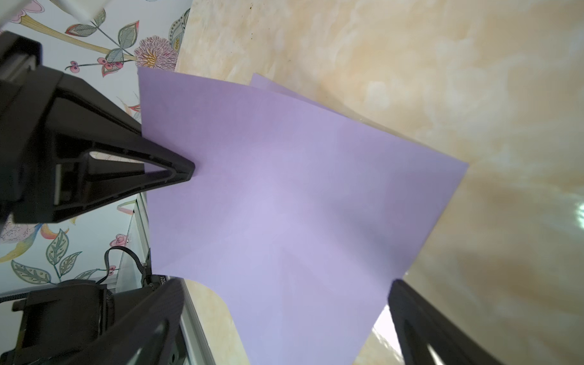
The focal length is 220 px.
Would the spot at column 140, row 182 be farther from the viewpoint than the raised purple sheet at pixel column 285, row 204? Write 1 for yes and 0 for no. 0
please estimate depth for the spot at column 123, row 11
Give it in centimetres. About 39 centimetres.
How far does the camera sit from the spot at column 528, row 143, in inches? Looks like 4 inches.
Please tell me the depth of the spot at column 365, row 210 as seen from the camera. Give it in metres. Close to 0.13 metres.
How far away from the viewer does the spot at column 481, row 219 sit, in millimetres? I'd estimate 100 millimetres.
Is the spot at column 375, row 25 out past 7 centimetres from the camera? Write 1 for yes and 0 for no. 1
